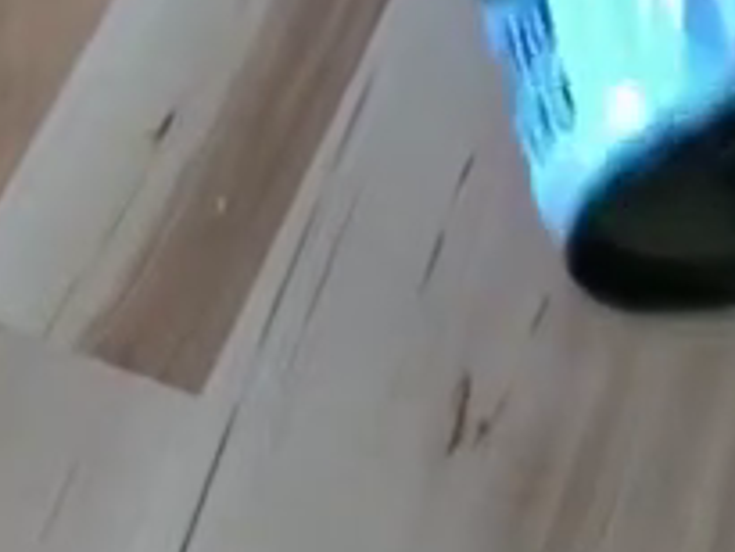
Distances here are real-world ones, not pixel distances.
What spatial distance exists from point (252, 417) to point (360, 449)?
1.7 cm

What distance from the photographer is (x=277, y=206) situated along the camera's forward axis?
187 mm

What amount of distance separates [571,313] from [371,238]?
3.3 cm

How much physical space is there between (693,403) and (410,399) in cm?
4.2

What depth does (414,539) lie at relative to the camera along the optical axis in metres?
0.160

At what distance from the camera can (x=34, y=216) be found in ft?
0.620

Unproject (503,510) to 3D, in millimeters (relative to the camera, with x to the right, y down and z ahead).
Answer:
(19, 33, 161)

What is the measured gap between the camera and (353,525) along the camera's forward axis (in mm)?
162

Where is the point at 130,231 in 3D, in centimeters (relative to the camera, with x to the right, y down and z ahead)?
(-3.7, -0.6, 18.7)

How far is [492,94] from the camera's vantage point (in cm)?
19.4

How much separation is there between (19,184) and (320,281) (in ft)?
0.169

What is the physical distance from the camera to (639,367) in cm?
17.0

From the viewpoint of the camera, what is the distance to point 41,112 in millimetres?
198

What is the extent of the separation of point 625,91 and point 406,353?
0.061 metres

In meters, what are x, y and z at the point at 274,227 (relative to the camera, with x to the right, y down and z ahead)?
(-0.014, -0.007, 0.185)

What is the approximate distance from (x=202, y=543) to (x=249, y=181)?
0.059m

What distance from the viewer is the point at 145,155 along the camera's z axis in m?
0.193

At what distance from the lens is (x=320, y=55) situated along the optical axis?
20.0 centimetres
